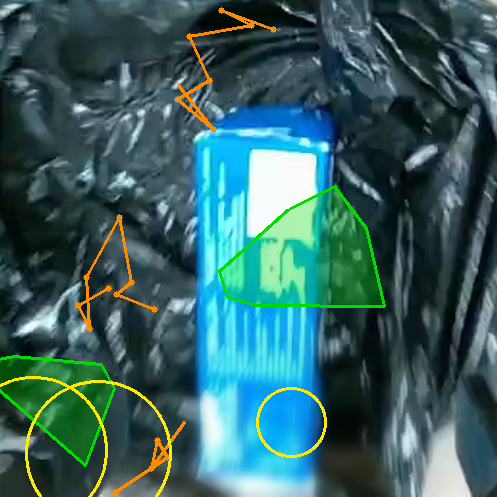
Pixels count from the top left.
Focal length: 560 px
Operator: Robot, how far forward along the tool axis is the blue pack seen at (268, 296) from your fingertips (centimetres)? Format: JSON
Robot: {"result_cm": 8.6}
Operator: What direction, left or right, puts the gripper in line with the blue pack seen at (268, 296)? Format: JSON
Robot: {"result": "left"}
